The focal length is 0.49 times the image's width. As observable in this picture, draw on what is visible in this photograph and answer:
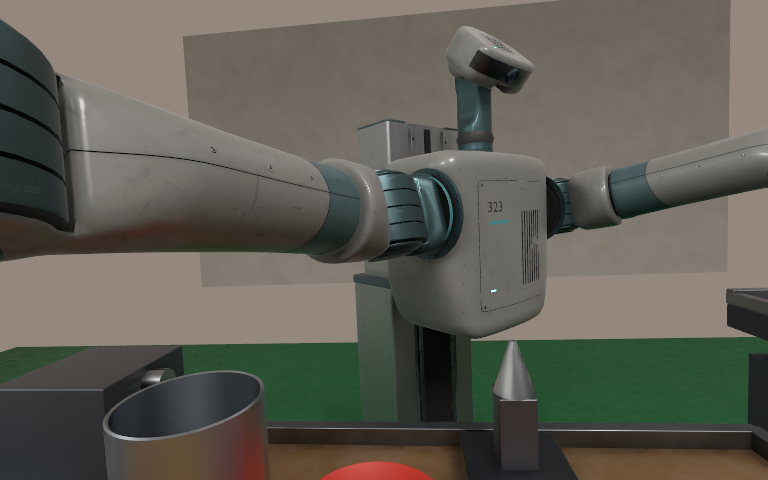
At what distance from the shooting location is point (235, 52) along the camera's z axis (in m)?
6.10

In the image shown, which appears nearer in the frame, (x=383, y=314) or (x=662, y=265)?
(x=383, y=314)

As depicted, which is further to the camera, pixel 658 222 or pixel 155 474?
pixel 658 222

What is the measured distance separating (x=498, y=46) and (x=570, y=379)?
2.31m

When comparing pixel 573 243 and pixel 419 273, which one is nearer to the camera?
pixel 419 273

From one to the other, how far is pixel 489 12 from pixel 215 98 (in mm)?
4371

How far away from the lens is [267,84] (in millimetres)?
6087

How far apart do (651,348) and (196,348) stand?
355.4 cm

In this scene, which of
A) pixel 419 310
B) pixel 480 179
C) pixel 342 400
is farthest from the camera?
pixel 342 400

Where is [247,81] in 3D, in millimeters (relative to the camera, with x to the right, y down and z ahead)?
(-2137, -2481, 6113)

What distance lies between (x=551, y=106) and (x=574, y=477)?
20.373 ft

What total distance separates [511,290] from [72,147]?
0.59 metres

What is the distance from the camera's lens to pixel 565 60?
5.65 meters

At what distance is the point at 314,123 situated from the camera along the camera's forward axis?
19.881 feet

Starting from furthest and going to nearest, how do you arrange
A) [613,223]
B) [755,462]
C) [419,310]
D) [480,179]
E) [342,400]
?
[342,400], [613,223], [419,310], [480,179], [755,462]

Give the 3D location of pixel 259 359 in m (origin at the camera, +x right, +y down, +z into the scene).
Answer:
(-0.947, 0.909, 2.969)

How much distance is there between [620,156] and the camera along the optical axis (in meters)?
5.67

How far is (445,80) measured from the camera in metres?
5.83

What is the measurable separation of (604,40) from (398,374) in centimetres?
654.2

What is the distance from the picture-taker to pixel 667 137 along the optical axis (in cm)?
559.2

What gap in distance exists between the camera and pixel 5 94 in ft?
0.49

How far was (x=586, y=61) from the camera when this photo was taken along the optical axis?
5624mm

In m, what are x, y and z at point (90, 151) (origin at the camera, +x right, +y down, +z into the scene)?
(-0.147, -0.044, 0.196)
